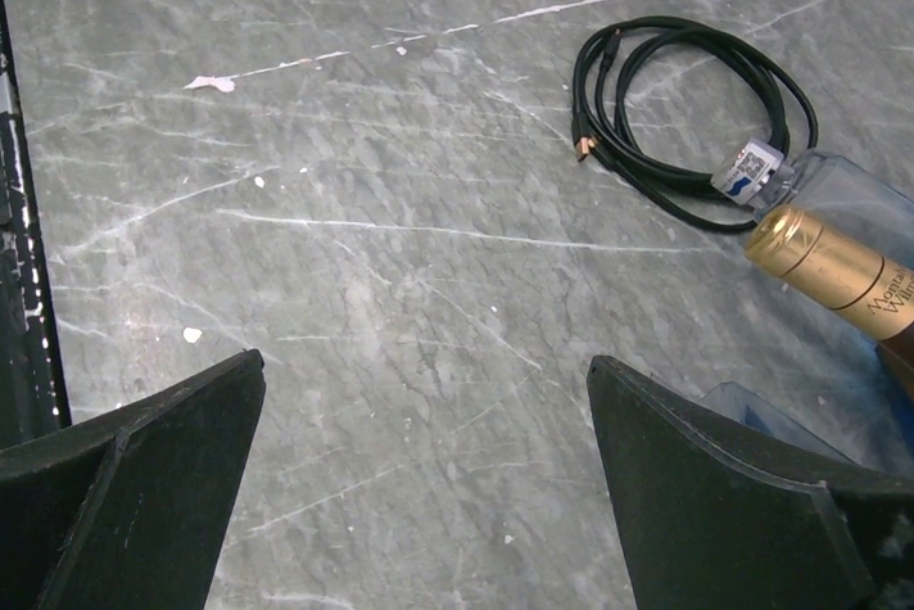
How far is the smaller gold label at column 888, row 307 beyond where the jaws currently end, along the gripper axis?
0.06 metres.

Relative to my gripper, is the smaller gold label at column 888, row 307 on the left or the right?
Right.

